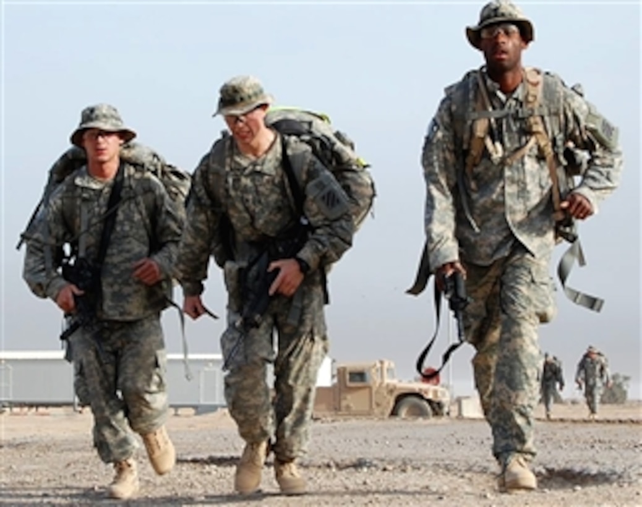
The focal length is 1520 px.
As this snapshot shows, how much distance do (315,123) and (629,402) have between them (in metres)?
59.9

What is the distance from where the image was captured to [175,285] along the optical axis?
989 cm

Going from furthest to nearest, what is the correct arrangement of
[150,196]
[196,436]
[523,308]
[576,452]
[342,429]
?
[342,429] → [196,436] → [576,452] → [150,196] → [523,308]

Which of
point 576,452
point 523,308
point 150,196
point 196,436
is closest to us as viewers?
point 523,308

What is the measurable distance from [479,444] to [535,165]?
317 inches

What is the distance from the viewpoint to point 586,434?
18688 millimetres

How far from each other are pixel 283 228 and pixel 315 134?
1.97 ft

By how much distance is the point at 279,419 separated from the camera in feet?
27.7

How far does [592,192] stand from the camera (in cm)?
812

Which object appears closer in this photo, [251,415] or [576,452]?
[251,415]

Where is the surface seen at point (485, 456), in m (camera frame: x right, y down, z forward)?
(1.41, 1.74, 13.02)

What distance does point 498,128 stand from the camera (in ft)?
26.6

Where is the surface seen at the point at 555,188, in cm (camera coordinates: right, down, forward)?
(126, -35, 818)

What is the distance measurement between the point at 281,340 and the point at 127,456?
156 cm

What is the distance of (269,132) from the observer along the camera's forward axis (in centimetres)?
855

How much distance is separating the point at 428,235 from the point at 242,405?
1387 millimetres

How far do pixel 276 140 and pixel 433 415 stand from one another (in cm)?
3013

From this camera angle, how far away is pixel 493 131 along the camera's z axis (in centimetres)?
811

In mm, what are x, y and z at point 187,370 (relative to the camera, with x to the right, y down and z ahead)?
(-941, 823, 10719)

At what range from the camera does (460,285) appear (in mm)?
7816

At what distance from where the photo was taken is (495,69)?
322 inches

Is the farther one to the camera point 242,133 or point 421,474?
point 421,474
